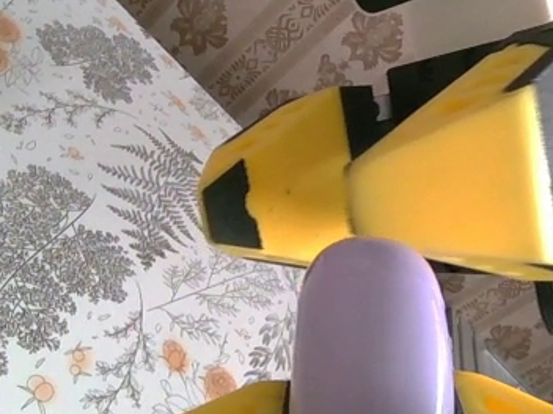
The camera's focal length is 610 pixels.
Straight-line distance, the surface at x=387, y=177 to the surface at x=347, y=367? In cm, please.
Approximately 4.8 cm.

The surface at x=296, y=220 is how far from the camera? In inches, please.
Looks like 6.7 in.

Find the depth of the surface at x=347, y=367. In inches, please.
The surface at x=347, y=367 sits about 2.7 in away.

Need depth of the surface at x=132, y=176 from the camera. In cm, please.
48.4 cm from the camera.

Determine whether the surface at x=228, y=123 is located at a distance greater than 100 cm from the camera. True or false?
false

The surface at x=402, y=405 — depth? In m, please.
Roughly 0.067 m.

